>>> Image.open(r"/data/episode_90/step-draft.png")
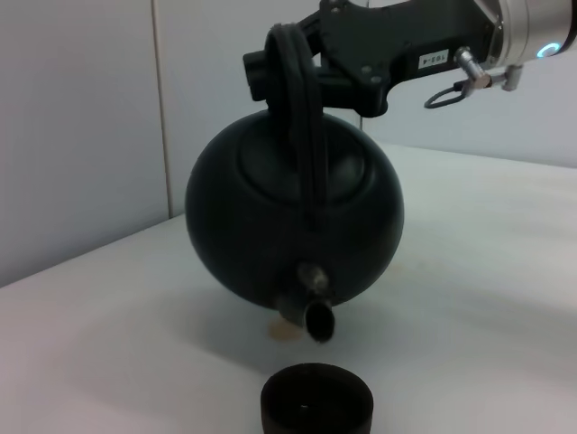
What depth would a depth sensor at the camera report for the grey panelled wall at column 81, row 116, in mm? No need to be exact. 447
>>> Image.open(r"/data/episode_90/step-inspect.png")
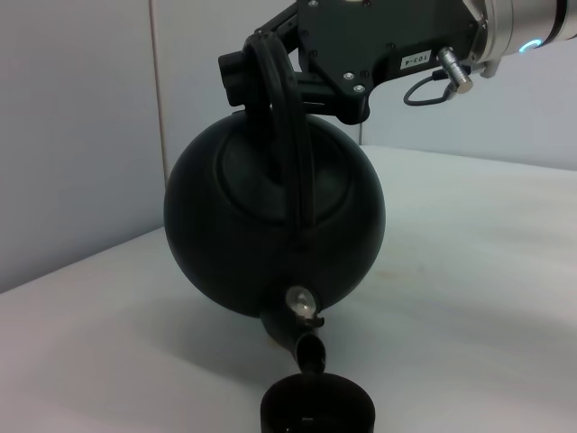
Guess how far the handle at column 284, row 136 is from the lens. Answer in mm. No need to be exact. 237
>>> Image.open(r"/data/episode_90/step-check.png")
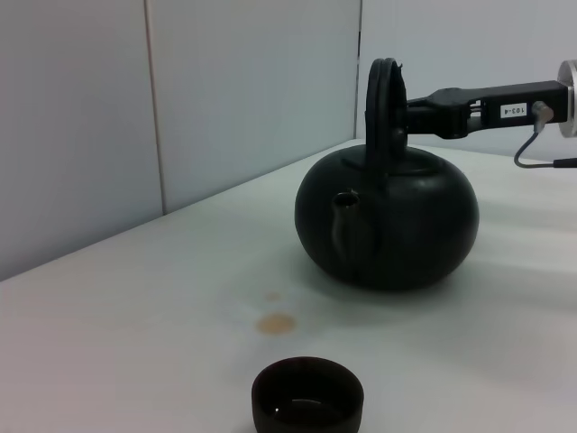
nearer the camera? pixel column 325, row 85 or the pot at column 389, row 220 pot at column 389, row 220
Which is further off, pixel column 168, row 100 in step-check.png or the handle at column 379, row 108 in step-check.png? pixel column 168, row 100 in step-check.png
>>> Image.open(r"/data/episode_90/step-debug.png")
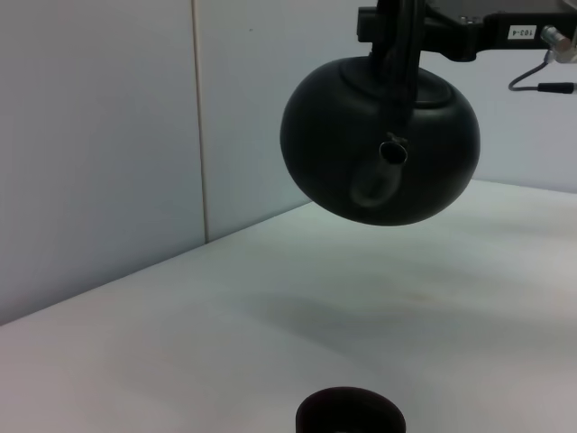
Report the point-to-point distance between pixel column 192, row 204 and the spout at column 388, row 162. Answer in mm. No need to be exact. 290
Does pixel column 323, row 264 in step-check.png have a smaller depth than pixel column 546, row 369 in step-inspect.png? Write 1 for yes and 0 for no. 0
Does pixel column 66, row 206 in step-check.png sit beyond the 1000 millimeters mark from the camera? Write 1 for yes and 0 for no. 0
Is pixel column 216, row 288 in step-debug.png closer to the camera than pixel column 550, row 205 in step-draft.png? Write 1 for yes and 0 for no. 1
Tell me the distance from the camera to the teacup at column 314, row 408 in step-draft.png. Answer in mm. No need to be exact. 278
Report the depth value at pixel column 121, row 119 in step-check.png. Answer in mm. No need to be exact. 485
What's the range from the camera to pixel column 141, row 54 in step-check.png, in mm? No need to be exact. 485
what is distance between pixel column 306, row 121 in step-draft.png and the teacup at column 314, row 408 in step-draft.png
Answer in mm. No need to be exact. 142
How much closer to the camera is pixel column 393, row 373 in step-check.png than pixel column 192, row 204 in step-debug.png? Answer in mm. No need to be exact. 236
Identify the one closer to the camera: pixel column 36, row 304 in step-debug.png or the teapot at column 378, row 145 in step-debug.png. teapot at column 378, row 145 in step-debug.png
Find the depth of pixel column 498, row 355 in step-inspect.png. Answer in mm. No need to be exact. 330
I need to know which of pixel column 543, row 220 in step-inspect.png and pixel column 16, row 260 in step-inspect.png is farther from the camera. pixel column 543, row 220 in step-inspect.png
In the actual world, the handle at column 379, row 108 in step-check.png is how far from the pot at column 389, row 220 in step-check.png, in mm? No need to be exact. 73
